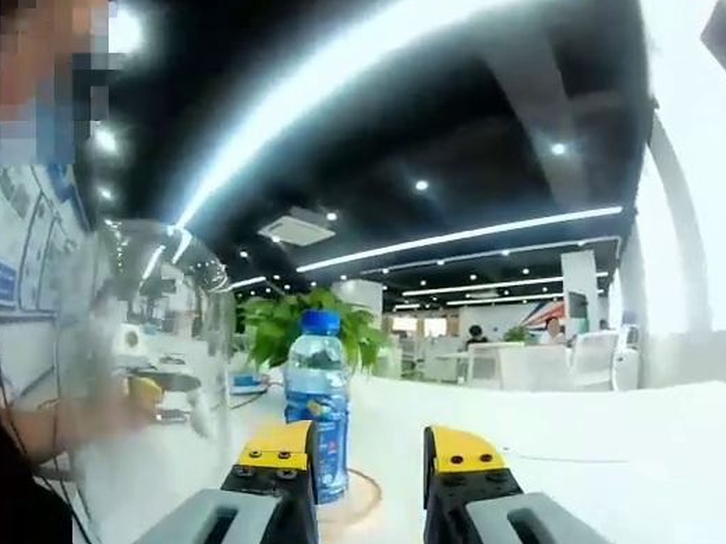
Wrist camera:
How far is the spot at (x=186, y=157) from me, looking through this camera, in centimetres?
About 274.6 cm.
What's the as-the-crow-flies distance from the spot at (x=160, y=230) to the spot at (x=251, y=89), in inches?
About 101.0 in.
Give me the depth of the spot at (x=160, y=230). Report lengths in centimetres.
About 16.4 cm.
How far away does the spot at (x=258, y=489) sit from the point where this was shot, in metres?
About 0.060 m.
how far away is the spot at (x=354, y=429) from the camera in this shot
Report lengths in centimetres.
About 55.4 cm.
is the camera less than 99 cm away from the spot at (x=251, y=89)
No.
